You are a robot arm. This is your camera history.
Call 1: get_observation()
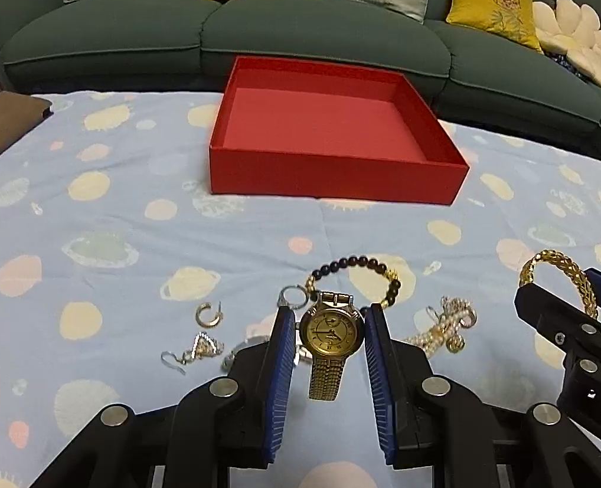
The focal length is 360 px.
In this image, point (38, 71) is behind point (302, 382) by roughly 0.589 m.
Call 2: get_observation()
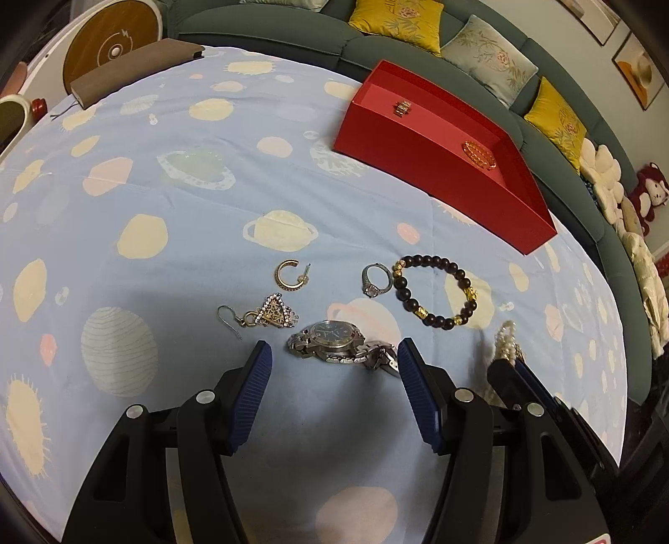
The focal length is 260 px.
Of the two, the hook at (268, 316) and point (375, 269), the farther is point (375, 269).
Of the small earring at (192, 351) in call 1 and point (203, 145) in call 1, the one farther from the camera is point (203, 145) in call 1.
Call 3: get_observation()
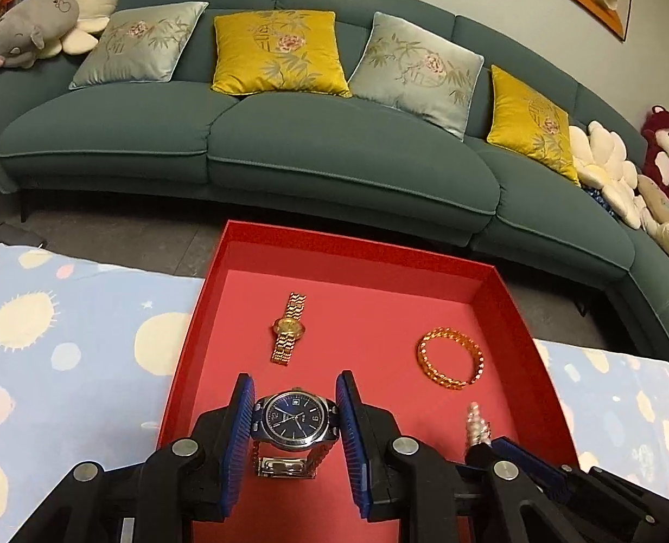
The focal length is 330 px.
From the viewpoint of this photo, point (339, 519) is 0.143 m away.
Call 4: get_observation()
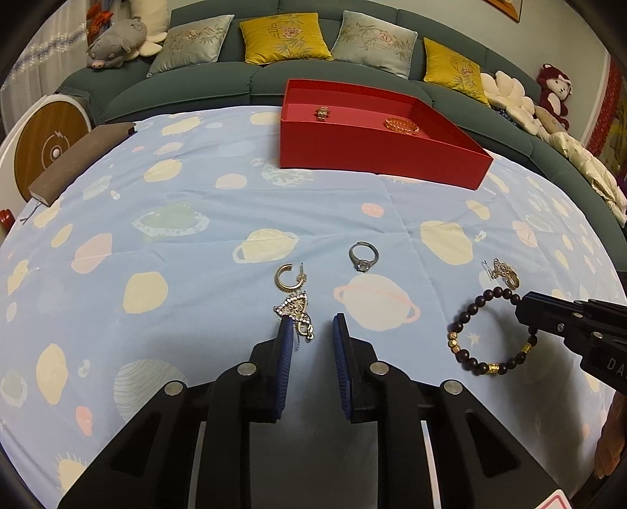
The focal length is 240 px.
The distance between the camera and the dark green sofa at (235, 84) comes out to 0.655 m.
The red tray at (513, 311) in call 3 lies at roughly 0.247 m from the camera.
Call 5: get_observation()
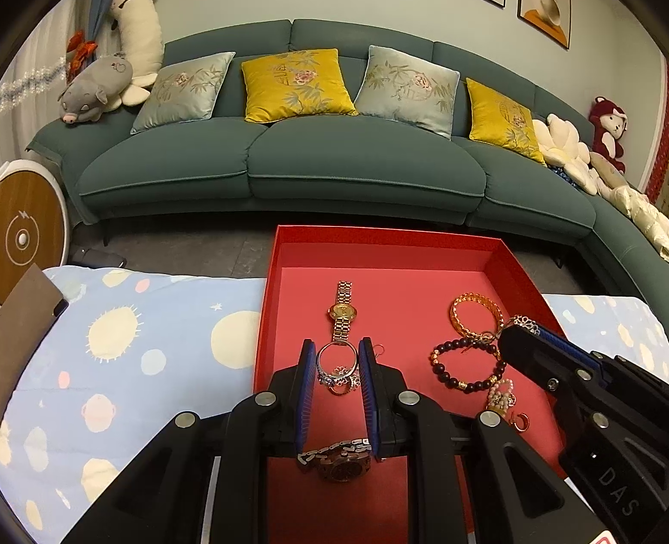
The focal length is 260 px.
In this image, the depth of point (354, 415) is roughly 0.158 m.
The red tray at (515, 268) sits 0.224 m from the camera.
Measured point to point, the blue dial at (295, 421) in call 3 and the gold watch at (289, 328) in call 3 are 0.128 m apart.
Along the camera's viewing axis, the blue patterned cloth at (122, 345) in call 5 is 0.169 m out.
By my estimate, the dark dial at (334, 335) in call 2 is 0.126 m from the camera.
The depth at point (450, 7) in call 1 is 1.124 m.
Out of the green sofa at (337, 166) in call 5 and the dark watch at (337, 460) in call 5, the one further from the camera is the green sofa.
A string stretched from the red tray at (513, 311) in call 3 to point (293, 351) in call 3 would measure 0.178 m.
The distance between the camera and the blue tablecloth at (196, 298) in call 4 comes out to 0.127 m.
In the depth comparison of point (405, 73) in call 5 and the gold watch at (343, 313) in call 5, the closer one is the gold watch at (343, 313) in call 5.
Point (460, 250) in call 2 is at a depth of 0.194 m.
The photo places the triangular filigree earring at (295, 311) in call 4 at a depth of 0.130 m.
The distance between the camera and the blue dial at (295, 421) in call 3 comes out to 0.101 m.
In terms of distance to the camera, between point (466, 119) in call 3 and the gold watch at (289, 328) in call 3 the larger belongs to point (466, 119) in call 3.
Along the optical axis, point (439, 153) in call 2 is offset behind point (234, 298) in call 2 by 0.047 m.
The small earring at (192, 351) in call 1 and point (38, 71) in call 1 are 1.098 m apart.
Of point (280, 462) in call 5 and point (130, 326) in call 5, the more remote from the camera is point (130, 326) in call 5.
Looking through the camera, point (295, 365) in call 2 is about 0.121 m away.
